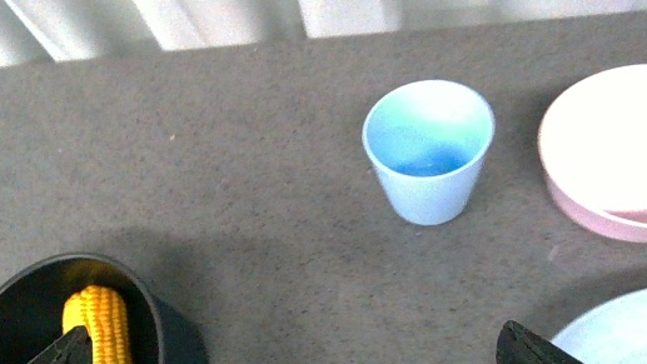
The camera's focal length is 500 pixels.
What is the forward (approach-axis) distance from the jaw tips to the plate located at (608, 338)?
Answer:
13.2 cm.
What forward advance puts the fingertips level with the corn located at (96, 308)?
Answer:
20.9 cm.
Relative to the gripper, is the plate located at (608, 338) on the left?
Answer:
No.
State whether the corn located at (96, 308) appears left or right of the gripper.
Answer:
Left.
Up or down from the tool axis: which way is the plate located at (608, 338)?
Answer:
Down.
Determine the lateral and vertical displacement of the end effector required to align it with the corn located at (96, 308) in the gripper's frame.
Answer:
Left by 12.2 cm and down by 16.5 cm.
